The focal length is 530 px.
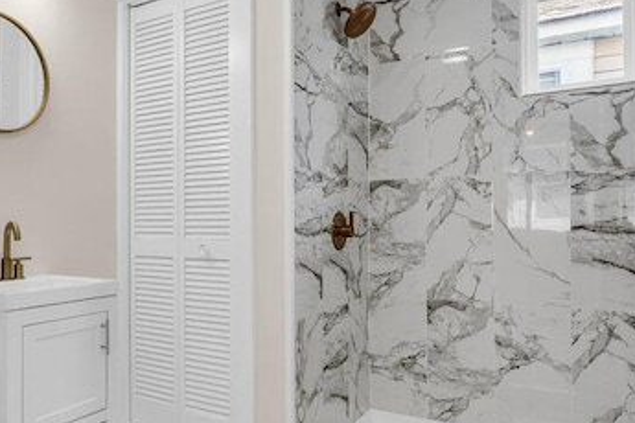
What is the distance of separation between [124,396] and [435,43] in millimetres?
2424

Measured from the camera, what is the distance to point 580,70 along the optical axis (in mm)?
2718

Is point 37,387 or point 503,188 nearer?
point 37,387

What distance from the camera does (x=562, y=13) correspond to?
2779 mm

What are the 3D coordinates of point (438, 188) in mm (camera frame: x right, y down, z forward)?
(607, -114, 2922)

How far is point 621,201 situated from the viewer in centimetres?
260

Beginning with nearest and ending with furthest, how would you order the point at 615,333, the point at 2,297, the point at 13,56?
1. the point at 2,297
2. the point at 13,56
3. the point at 615,333

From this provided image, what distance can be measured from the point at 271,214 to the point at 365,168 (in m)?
0.98

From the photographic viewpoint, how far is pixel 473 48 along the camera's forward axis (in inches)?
113

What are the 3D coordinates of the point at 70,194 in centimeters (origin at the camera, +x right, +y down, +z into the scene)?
(-112, -8, 227)

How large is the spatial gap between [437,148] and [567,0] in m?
0.87

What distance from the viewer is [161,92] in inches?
97.9

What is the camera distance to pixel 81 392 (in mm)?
1716

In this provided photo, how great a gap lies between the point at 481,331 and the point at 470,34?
1499 millimetres

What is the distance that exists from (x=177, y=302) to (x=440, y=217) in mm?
1430

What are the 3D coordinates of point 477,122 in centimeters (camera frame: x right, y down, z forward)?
(77, -44, 286)

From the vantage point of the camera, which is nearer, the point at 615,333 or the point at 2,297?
the point at 2,297

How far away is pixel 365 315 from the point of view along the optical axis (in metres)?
3.00

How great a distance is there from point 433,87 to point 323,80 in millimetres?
730

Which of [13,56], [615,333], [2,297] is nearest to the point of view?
[2,297]

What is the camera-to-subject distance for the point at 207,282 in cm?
233

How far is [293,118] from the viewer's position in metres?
2.19

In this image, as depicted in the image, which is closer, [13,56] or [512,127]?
[13,56]
